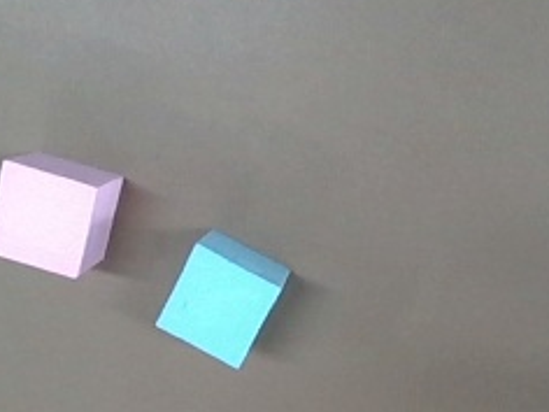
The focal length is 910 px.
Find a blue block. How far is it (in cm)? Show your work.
Position in the image: (224, 296)
Edges: (179, 274), (264, 319)
Apparent span = √((264 − 179)² + (319 − 274)²) = 96 px
Actual span ≈ 5.9 cm
Depth = focal length × actual span / apparent span = 910 × 5.9 / 96 = 55.9 cm
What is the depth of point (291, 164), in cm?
59.8
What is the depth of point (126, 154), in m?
0.604
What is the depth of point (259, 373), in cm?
62.8
